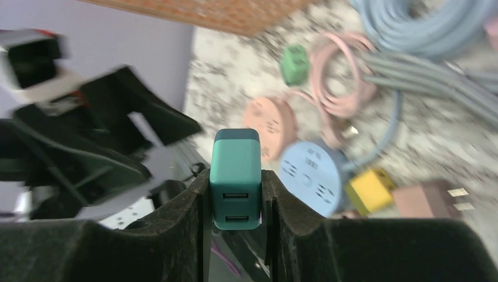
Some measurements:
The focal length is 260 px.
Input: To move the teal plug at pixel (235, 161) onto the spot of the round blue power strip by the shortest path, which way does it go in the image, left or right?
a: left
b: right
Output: b
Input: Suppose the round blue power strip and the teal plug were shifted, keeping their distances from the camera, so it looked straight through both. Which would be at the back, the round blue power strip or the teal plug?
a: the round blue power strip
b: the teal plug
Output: a
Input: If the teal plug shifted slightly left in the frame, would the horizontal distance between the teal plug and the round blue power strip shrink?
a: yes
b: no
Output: b
